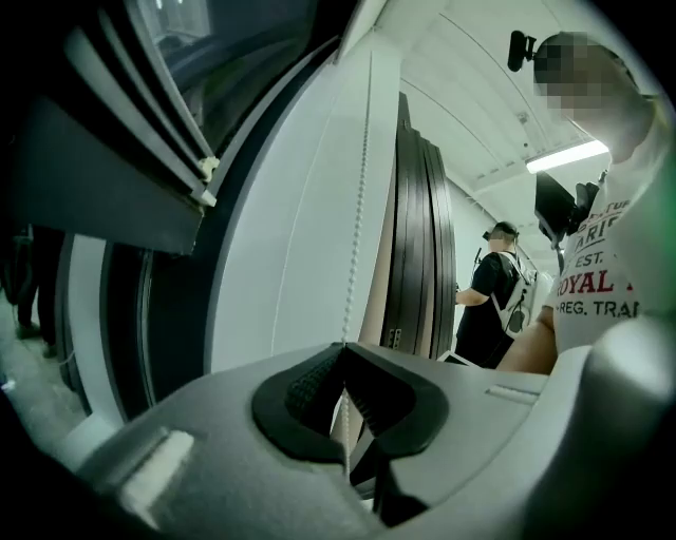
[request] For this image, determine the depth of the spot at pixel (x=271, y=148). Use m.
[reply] 0.233 m from the camera.
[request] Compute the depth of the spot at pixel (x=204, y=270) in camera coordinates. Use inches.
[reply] The depth is 7.2 in.
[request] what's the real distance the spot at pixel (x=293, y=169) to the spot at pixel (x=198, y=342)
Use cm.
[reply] Approximately 31.6 cm.
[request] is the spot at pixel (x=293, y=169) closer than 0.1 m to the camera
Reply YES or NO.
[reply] NO
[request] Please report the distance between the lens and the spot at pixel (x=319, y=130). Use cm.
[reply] It's about 25.8 cm away.
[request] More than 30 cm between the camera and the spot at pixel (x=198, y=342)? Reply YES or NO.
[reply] NO
